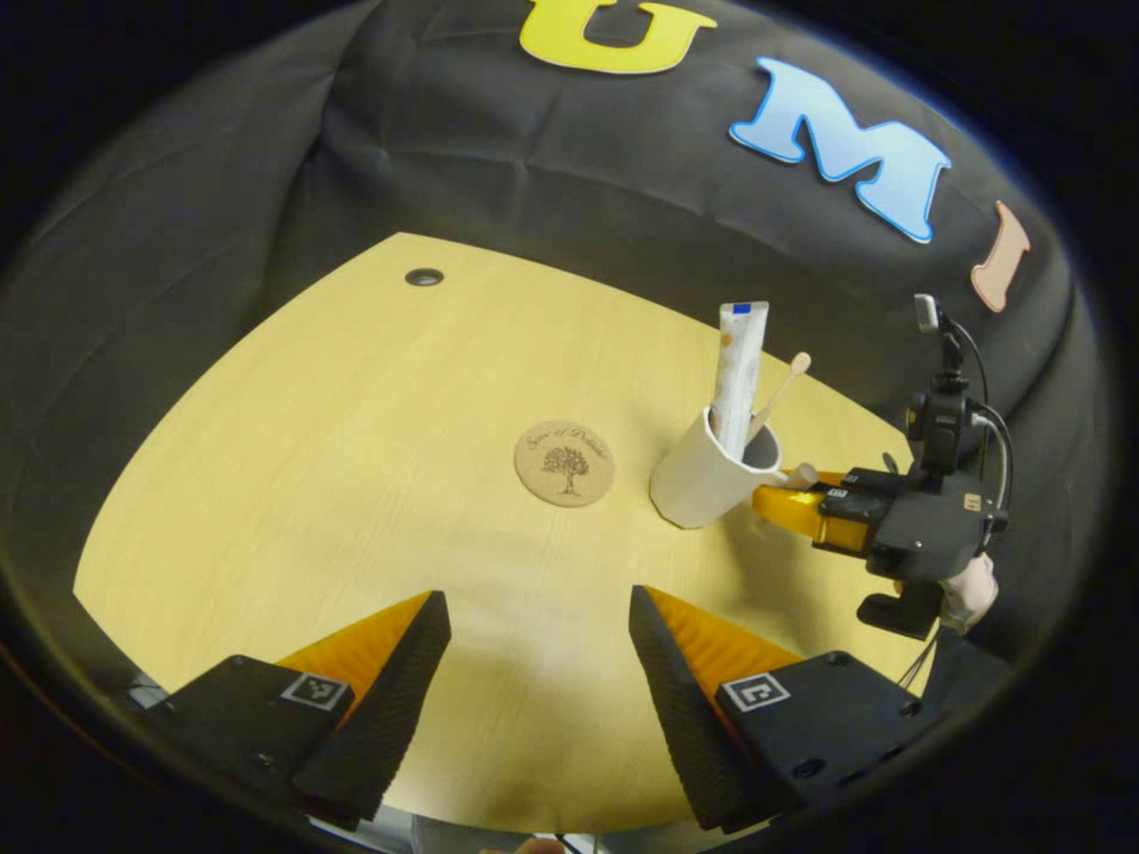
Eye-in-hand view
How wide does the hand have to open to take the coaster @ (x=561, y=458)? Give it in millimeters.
I'd estimate 95 mm.
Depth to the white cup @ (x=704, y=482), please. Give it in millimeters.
About 286 mm.
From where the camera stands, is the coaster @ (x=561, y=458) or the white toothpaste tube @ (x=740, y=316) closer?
The white toothpaste tube is in front.
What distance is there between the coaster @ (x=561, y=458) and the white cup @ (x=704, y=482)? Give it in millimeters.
Around 133 mm.
